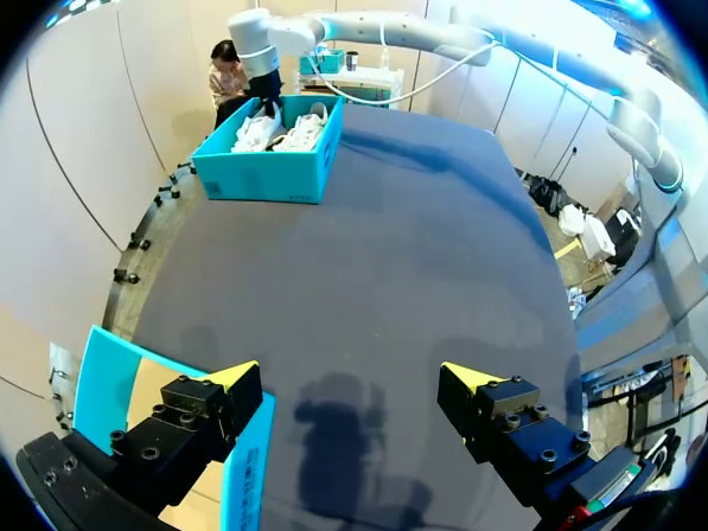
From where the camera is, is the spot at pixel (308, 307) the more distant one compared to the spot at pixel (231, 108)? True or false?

False

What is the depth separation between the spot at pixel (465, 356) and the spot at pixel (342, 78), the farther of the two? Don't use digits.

One hundred four centimetres

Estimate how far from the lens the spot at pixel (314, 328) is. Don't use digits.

Forty centimetres

